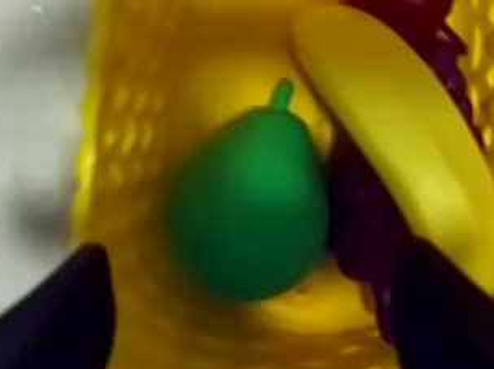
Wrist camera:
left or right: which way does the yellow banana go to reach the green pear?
left
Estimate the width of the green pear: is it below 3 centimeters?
no
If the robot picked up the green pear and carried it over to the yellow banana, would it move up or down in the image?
up
